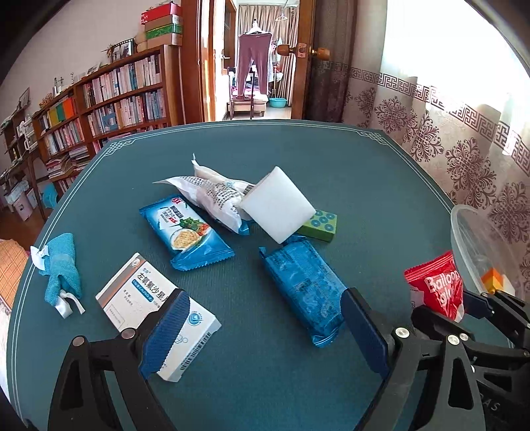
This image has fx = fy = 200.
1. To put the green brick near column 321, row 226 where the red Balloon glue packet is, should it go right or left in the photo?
Right.
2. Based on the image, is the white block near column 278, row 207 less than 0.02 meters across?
No.
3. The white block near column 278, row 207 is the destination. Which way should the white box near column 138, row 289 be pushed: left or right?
Right.
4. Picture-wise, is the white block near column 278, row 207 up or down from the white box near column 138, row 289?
Up.
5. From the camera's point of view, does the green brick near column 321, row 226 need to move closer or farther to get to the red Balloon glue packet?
Closer.
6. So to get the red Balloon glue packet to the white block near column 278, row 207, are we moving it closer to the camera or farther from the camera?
Farther.
